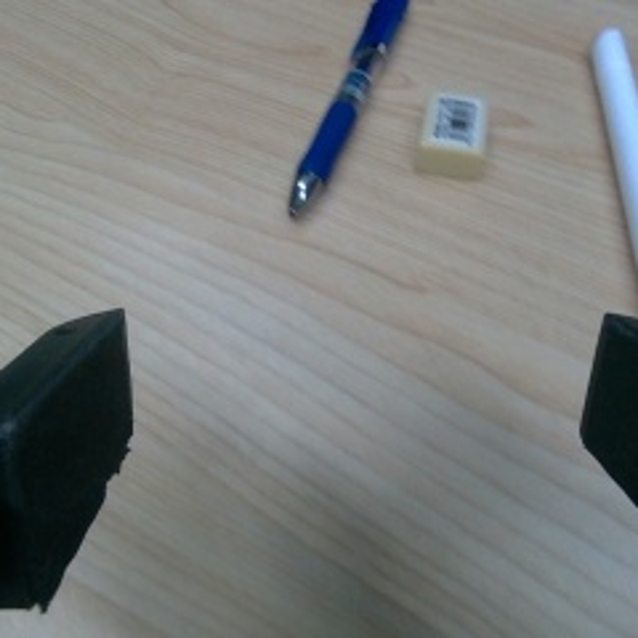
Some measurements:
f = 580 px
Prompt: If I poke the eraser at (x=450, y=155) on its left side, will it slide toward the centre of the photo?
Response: no

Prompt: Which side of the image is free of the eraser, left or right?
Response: left

